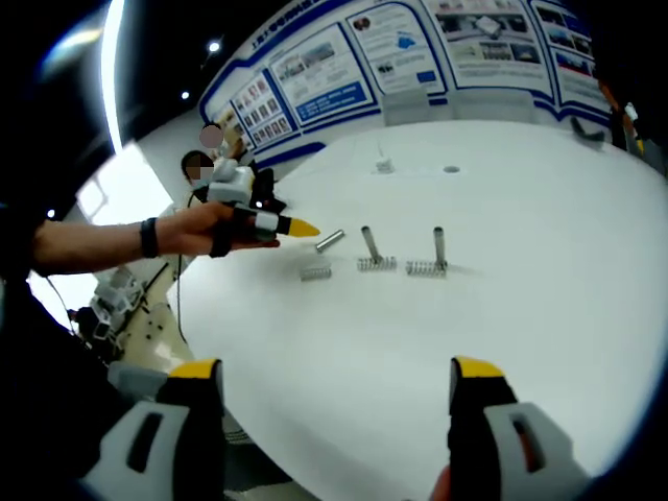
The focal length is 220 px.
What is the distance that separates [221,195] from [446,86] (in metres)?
2.094

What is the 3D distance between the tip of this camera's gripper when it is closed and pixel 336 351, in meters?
0.113

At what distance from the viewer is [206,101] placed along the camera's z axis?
9.216 feet

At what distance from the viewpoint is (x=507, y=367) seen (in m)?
0.138

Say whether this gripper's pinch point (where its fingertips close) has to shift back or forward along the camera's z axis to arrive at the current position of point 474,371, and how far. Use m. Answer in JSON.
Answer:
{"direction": "back", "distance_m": 0.045}

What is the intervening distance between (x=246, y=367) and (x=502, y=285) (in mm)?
338

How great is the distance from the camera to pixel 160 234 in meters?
0.229

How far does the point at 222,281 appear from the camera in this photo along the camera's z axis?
17.47 inches

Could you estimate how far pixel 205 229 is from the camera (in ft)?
0.861

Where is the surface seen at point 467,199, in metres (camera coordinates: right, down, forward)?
(0.229, -0.104, 0.329)

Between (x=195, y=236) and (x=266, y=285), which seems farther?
(x=266, y=285)

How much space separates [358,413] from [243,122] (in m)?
3.942

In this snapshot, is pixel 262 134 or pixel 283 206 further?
pixel 262 134

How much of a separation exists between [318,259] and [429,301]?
0.198 m

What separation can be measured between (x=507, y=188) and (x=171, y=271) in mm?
4071

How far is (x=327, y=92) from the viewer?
1.953 m

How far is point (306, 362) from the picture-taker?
23.2 cm

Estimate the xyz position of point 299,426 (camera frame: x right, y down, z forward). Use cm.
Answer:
(-4.0, 17.2, 17.4)

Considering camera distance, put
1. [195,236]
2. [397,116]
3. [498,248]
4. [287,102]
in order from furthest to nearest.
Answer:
[287,102]
[397,116]
[195,236]
[498,248]

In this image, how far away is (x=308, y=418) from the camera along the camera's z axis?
17.9 centimetres

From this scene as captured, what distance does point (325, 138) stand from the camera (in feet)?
8.186

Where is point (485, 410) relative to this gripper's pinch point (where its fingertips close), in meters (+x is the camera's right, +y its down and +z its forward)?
(0.051, -0.006, -0.074)

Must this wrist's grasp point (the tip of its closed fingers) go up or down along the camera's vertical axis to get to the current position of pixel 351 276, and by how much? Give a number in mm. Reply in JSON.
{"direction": "up", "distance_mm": 37}

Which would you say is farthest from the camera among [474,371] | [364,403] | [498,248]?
[498,248]

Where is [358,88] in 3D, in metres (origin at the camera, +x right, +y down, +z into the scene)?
(0.217, -1.764, 1.758)

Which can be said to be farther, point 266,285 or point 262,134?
point 262,134

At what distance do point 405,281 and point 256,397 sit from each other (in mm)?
236
